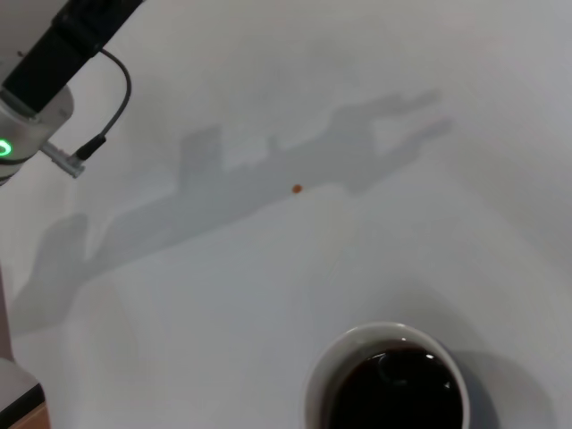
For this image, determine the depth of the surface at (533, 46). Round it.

Approx. 42 centimeters.

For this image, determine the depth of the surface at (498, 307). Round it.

Approx. 34 centimeters.

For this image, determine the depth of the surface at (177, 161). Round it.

Approx. 53 centimeters.

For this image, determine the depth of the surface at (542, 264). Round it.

Approx. 34 centimeters.

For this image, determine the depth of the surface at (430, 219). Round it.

Approx. 39 centimeters.

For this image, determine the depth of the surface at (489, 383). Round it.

Approx. 33 centimeters.

